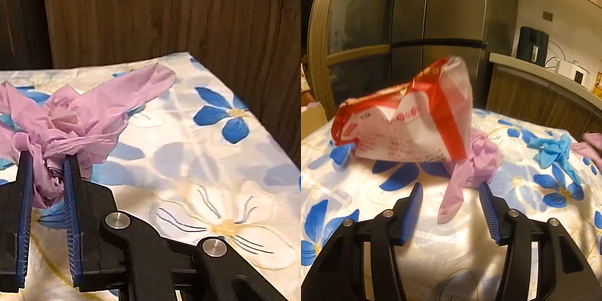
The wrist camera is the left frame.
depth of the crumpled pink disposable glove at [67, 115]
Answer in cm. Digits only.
13.3

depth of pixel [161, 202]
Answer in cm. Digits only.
22.3

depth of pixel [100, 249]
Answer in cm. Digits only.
7.9

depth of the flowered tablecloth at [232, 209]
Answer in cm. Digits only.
22.7

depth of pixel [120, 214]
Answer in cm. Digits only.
8.8

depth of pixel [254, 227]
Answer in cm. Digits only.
21.5

